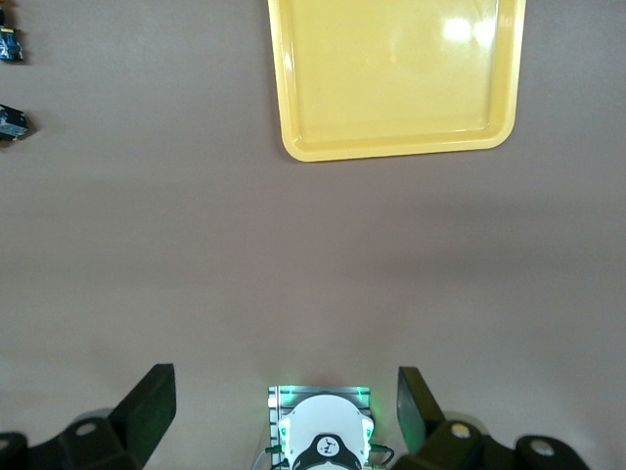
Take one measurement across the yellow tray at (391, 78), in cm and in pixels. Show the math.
True size ≈ 33.4 cm
Edges: (276, 81), (517, 81)
Apparent size = 517 − 276 = 241 px
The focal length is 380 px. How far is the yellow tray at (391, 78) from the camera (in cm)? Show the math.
Depth = focal length × true size ÷ apparent size = 380 × 33.4 ÷ 241 = 52.7 cm
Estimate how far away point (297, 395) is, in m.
0.723
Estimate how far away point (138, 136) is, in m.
0.570
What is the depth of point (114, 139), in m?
0.572
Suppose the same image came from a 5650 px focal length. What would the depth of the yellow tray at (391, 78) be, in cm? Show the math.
Depth = focal length × true size ÷ apparent size = 5650 × 33.4 ÷ 241 = 783.0 cm
